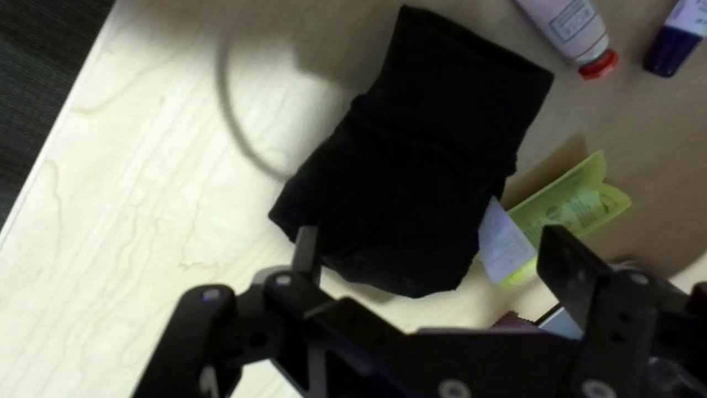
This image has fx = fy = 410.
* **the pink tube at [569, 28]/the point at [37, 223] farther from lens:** The point at [37, 223]
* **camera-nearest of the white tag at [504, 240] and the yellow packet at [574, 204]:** The white tag
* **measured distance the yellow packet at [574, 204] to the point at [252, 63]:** 0.19 metres
